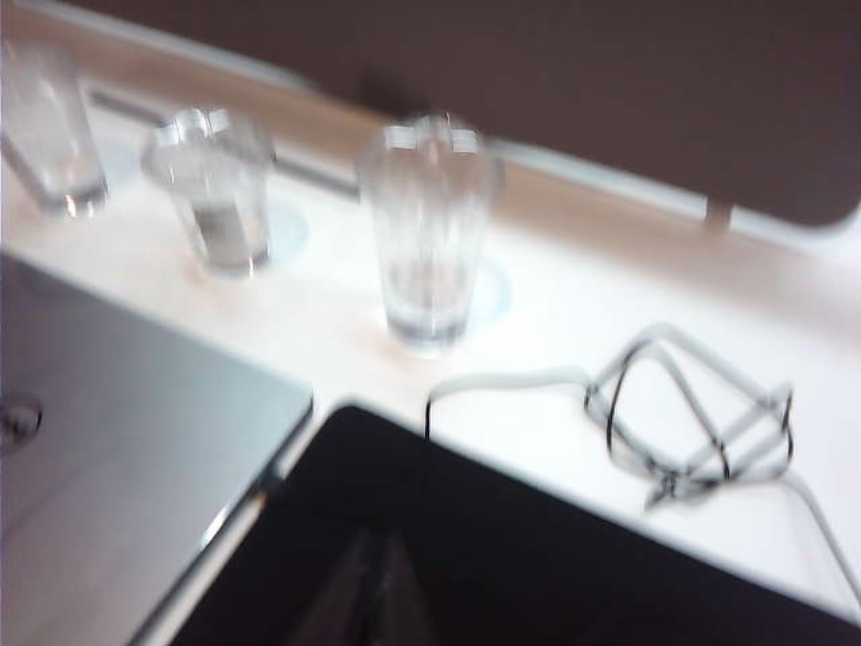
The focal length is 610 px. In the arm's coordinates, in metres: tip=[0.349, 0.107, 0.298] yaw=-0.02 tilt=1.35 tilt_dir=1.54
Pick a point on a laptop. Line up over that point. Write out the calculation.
Laptop: pixel (156, 431)
Where the gripper would land: below the image
Gap right in the image ≈ -0.164 m
Gap up in the image ≈ 0.191 m
Image right, in the arm's axes = (cos(yaw), sin(yaw)) = (cos(-0.02), sin(-0.02)) = (1.000, -0.020)
Image up, in the arm's axes = (-sin(yaw), cos(yaw)) = (0.020, 1.000)
Move = gap right × image right + gap up × image up = -0.164 × (1.000, -0.020) + 0.191 × (0.020, 1.000) = (-0.160, 0.194) m
New position = tip + move = (0.349, 0.107) + (-0.160, 0.194) = (0.189, 0.301) m
Distance to move = √((-0.160)² + 0.194²) = 0.251 m
Lined up before moving (within 0.02 m)? 0.251 ≥ 0.02, so no
